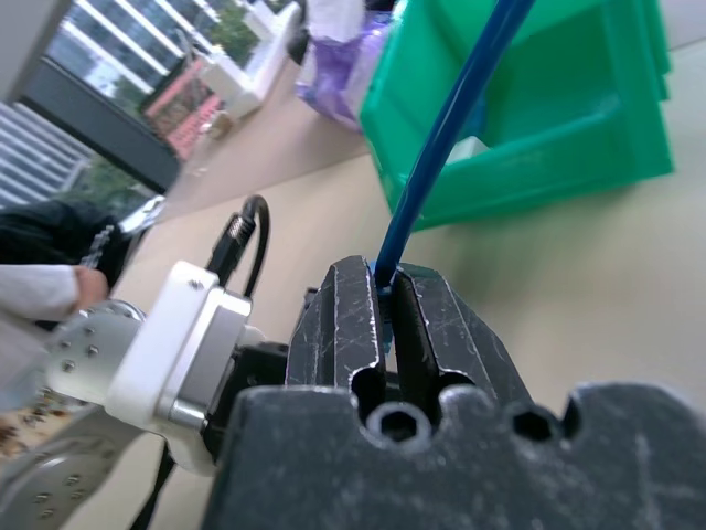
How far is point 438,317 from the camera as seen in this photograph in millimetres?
74

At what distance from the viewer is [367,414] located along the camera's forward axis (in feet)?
0.211

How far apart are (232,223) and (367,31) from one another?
8.00 inches

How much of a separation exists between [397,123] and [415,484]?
0.205 meters

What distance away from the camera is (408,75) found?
233 millimetres

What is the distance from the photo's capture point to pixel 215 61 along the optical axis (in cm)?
53.7

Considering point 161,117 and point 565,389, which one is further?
point 161,117

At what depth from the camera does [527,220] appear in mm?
210

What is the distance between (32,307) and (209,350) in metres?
0.891

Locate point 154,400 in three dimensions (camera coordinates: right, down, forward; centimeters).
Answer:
(-5.8, 4.2, 13.2)

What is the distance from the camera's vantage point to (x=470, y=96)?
7.5cm

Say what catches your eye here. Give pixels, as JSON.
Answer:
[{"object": "blue cable", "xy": [442, 144]}]

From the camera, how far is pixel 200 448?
16.6cm

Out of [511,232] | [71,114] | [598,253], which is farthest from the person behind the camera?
[71,114]

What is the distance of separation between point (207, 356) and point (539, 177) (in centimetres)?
14.9

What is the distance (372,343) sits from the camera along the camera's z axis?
0.067 m

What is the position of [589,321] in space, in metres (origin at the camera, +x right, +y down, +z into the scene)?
(0.094, 0.022, 0.166)

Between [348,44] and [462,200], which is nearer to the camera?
[462,200]
